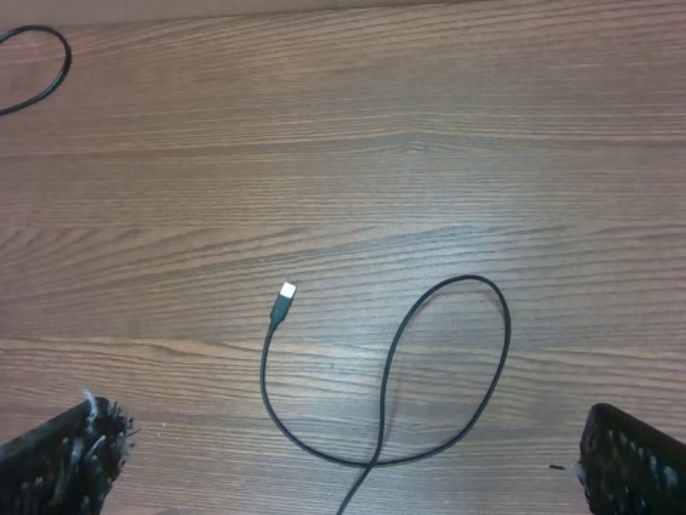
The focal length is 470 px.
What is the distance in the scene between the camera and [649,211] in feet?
1.433

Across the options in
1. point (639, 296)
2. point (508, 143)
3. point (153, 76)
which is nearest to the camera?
point (639, 296)

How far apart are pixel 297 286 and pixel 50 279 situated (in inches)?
11.07

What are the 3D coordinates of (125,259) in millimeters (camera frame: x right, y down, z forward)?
(-237, 2, 512)

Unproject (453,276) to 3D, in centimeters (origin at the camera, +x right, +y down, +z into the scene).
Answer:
(11.0, 1.9, 45.5)

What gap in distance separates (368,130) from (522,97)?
0.164 metres

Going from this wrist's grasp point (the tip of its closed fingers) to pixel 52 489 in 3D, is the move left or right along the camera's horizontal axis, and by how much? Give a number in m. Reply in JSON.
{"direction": "left", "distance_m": 0.051}

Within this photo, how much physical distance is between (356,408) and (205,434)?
155mm

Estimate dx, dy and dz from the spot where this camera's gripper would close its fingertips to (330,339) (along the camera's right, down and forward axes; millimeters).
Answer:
(-15, 47, 368)

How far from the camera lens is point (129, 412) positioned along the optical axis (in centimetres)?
48.3

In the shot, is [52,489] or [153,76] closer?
[52,489]

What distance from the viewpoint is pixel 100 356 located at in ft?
1.632

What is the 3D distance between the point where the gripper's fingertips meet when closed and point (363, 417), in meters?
0.372

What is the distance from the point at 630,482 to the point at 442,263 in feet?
1.266

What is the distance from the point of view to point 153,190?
1.708 feet

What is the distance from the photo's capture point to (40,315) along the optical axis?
0.516 metres

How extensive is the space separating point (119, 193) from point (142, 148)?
58 mm

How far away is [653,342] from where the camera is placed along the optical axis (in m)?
0.417

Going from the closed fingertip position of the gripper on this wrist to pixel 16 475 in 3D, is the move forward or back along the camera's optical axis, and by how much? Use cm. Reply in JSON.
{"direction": "back", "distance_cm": 2.6}

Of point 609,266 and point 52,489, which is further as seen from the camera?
point 609,266

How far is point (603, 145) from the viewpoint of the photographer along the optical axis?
453mm

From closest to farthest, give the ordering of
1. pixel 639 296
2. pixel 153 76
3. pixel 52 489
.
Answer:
pixel 52 489, pixel 639 296, pixel 153 76

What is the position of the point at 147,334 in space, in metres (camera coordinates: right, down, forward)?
(-0.204, 0.080, 0.494)

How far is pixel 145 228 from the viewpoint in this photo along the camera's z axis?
1.688 ft

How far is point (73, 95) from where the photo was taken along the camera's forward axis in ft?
1.827

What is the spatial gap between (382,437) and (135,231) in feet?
1.117
